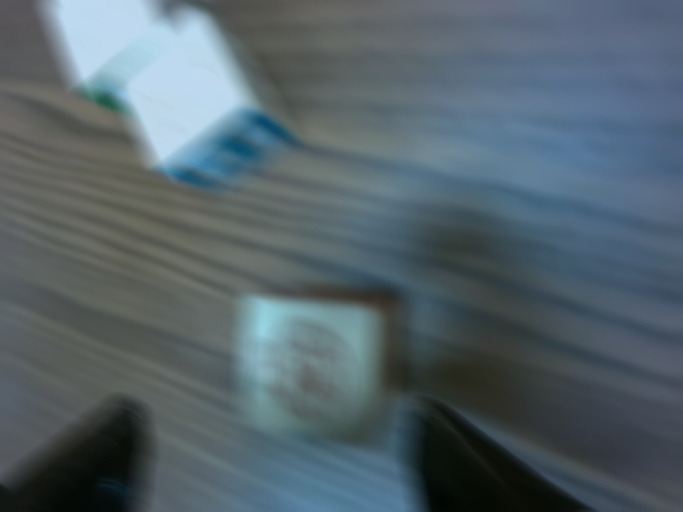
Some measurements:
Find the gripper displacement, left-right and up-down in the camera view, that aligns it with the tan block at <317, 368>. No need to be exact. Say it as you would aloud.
right by one centimetre, up by one centimetre
